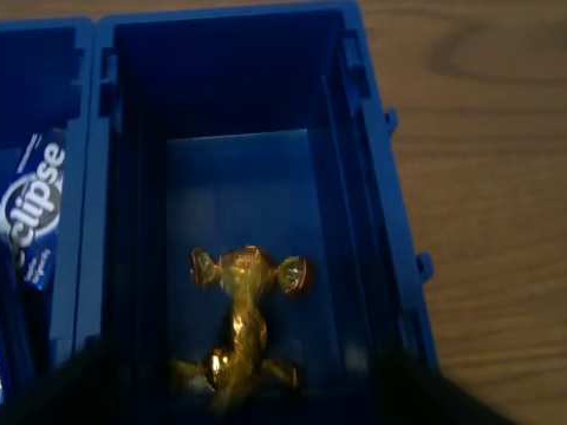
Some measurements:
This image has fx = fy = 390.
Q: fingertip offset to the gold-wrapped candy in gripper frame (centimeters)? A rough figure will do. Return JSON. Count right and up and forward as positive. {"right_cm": -1, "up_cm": -5, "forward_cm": 3}
